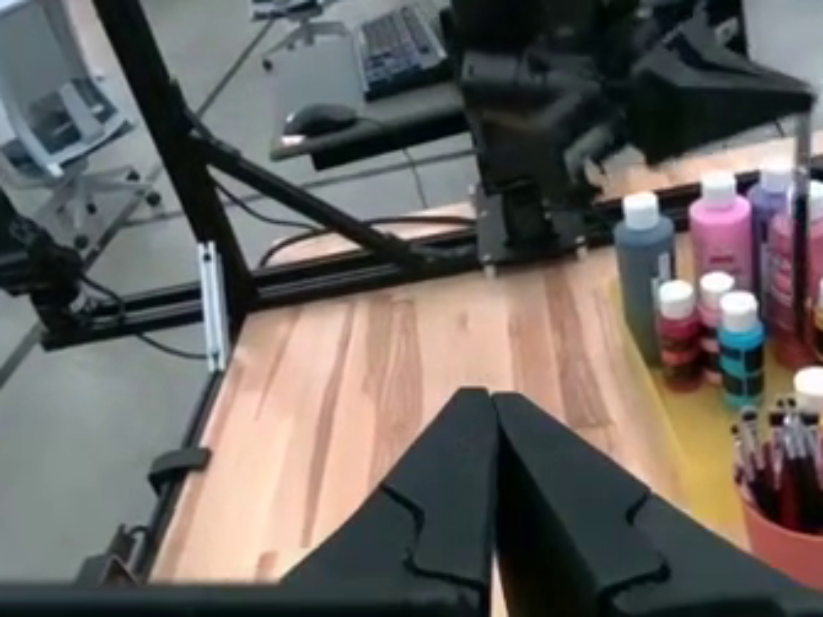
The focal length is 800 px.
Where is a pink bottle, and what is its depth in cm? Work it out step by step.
Pixel: (721, 212)
Edge pixels: (721, 173), (721, 271)
Span in the image = 271 - 173 = 98 px
Real span ≈ 8.3 cm
Depth = focal length * real span / span in the image = 800 * 8.3 / 98 = 67.8 cm
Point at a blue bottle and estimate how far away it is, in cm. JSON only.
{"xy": [743, 340], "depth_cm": 62.7}
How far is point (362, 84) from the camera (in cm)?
136.5
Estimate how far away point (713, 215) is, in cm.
66.6
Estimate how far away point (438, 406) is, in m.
0.761
